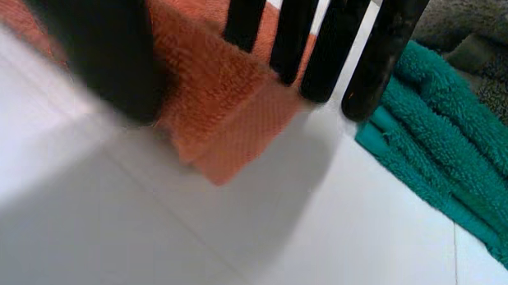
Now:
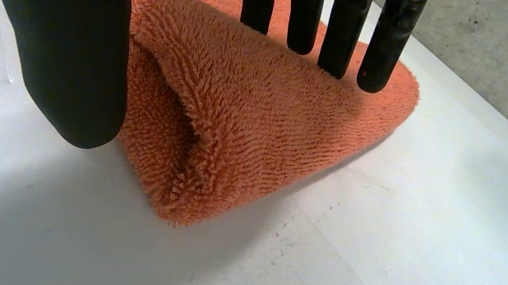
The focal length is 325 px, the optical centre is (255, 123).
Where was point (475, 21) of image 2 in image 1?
out of view
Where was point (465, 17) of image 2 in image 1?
out of view
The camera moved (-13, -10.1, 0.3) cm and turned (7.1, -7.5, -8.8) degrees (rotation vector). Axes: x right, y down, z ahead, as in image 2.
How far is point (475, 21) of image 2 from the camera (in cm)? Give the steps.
In image 1: out of view, so can't triangulate
Estimated depth ~ 52.8 cm
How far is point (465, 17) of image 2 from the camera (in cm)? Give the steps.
In image 1: out of view, so can't triangulate
Estimated depth ~ 53.5 cm
